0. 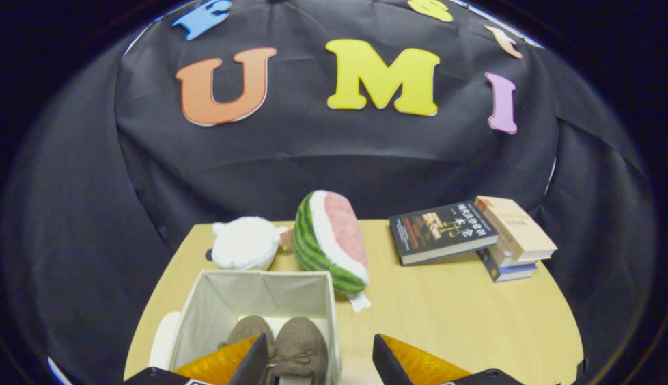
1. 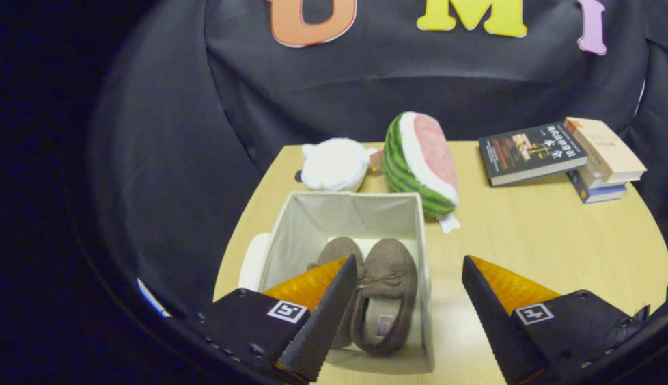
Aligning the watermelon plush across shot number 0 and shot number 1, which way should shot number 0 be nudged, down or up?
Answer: Up.
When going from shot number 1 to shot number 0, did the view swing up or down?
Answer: Up.
